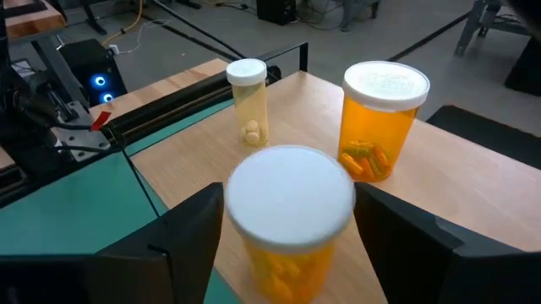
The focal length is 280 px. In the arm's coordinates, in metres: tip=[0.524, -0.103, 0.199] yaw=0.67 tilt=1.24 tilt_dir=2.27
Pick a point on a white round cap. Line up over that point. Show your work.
White round cap: pixel (290, 221)
Spot straight below the gripper: (294, 198)
Error right in the image: about -0.003 m
Error up in the image: about -0.021 m
Image right, in the arm's axes = (cos(yaw), sin(yaw)) = (cos(0.67), sin(0.67)) = (0.784, 0.621)
Image up, in the arm's axes = (-sin(yaw), cos(yaw)) = (-0.621, 0.784)
Move = error right * image right + error up * image up = -0.003 * (0.784, 0.621) + (-0.021) * (-0.621, 0.784) = (0.011, -0.018) m
New position = tip + move = (0.524, -0.103) + (0.011, -0.018) = (0.535, -0.121) m
Length of the move = sqrt(0.011^2 + (-0.018)^2) = 0.021 m
Already lined up (within 0.02 m)? 0.021 >= 0.02, so no
